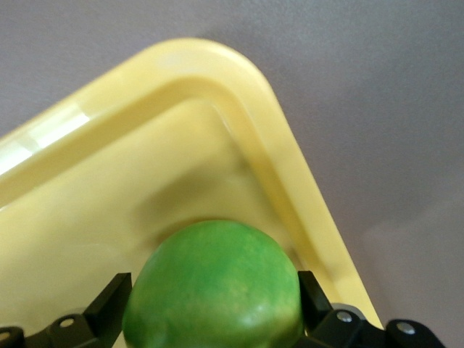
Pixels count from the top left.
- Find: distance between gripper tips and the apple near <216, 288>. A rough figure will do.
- around 0.06 m
